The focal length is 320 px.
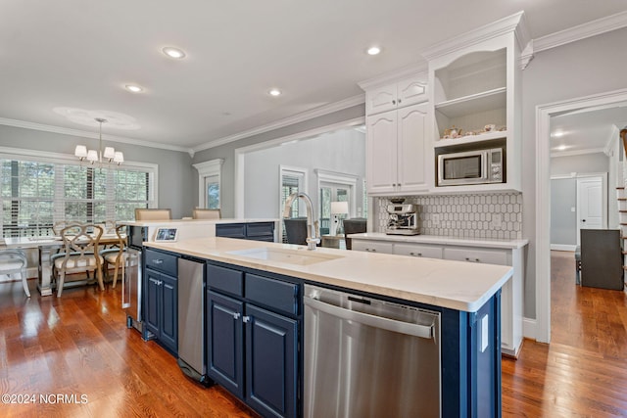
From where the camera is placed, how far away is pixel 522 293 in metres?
2.80

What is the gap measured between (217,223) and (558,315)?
4.01 meters

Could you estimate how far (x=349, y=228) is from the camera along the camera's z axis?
5223 mm

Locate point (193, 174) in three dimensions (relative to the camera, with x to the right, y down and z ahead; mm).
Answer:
(-2779, -794, 7398)

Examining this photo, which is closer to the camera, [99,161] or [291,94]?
[291,94]

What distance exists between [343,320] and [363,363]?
0.17m

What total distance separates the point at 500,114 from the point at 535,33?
678mm

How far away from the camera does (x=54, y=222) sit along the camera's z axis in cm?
562

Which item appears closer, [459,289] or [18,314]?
[459,289]

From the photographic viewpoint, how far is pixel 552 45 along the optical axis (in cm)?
273

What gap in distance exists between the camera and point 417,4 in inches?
90.4

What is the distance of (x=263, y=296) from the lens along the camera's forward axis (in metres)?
1.65

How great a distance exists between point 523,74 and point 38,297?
6.16 metres

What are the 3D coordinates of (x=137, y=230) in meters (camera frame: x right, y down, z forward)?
(-1.65, 0.20, 3.00)

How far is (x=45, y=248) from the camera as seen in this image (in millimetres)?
4340

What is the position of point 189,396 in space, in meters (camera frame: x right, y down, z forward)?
(-0.77, 1.18, 2.00)

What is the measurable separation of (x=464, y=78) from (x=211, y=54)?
250 cm

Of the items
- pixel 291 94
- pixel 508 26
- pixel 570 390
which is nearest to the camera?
pixel 570 390

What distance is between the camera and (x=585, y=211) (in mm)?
8406

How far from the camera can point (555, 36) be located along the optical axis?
2678 millimetres

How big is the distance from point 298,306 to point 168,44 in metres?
2.63

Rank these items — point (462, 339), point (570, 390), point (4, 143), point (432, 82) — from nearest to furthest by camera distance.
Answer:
point (462, 339) → point (570, 390) → point (432, 82) → point (4, 143)

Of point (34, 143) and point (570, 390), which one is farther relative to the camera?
point (34, 143)
